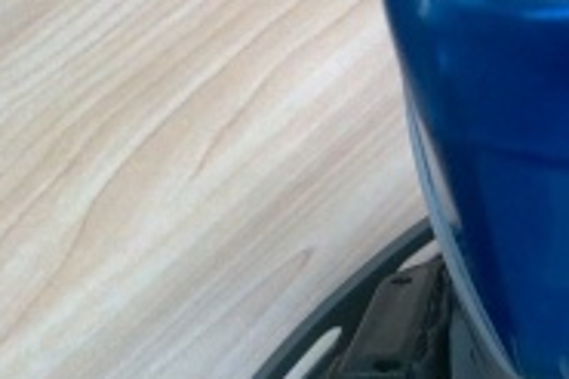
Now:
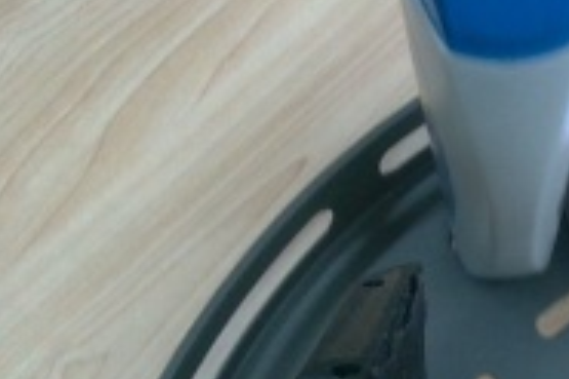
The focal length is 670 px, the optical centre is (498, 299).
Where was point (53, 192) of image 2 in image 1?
[31, 279]
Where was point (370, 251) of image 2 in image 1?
hidden
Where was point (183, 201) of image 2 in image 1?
[174, 294]
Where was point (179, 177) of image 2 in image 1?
[171, 265]
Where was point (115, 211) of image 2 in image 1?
[99, 303]
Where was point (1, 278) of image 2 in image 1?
out of view
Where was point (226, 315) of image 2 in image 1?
out of view
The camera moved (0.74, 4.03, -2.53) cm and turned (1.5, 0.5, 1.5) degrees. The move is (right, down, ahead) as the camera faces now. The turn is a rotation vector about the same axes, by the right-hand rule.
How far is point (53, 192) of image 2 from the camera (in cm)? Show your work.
Match in image 1: (31, 279)
Lens distortion: small
Corrected for the turn = (31, 279) rotated by (-1.5, -0.5, -1.5) degrees = (22, 309)
Shift in y = 309 - 192 = 117 px
Pixels from centre = 309 - 299 = 10 px
Depth = (focal length * move down - pixels from centre * move ahead) / shift = (670 * 4.03 - 10 * (-2.53)) / 117 = (2700.1 - (-25.3)) / 117 = 2725.4 / 117 = 23.3 cm
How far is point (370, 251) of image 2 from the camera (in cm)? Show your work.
Match in image 1: hidden, so can't triangulate
Depth by eye ~ 22.2 cm
